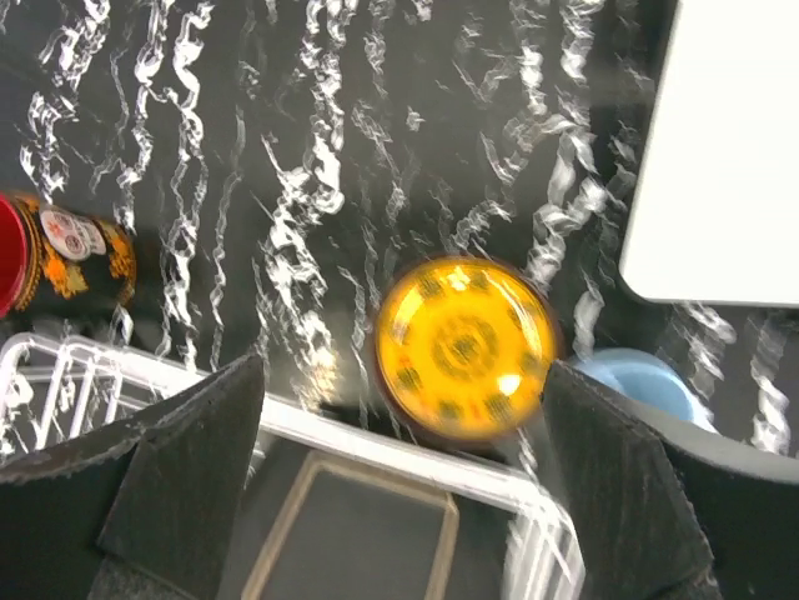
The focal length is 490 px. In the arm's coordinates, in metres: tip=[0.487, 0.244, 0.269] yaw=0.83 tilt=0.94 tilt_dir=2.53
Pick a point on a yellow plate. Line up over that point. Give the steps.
Yellow plate: pixel (467, 338)
Going straight down, the gripper lands at: (457, 346)
Offset right in the picture ≈ 0.008 m
Offset up in the picture ≈ 0.006 m
Picture right, in the arm's axes = (cos(yaw), sin(yaw)) = (cos(0.83), sin(0.83)) = (0.675, 0.738)
Picture up, in the arm's axes = (-sin(yaw), cos(yaw)) = (-0.738, 0.675)
Move = offset right × picture right + offset up × picture up = 0.008 × (0.675, 0.738) + 0.006 × (-0.738, 0.675) = (0.001, 0.010) m
New position = tip + move = (0.487, 0.244) + (0.001, 0.010) = (0.488, 0.254) m
Length of the move = √(0.001² + 0.010²) = 0.010 m
Lined up already (within 0.02 m)? 0.010 < 0.02, so yes
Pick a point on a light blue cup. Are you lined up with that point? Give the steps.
Light blue cup: pixel (639, 375)
Going straight down, the gripper lands at: (457, 346)
Offset right in the picture ≈ 0.113 m
Offset up in the picture ≈ -0.015 m
Picture right, in the arm's axes = (cos(yaw), sin(yaw)) = (cos(0.83), sin(0.83)) = (0.675, 0.738)
Picture up, in the arm's axes = (-sin(yaw), cos(yaw)) = (-0.738, 0.675)
Move = offset right × picture right + offset up × picture up = 0.113 × (0.675, 0.738) + (-0.015) × (-0.738, 0.675) = (0.087, 0.073) m
New position = tip + move = (0.487, 0.244) + (0.087, 0.073) = (0.574, 0.317) m
Length of the move = √(0.087² + 0.073²) = 0.114 m
Lined up (within 0.02 m)? 0.114 ≥ 0.02, so no
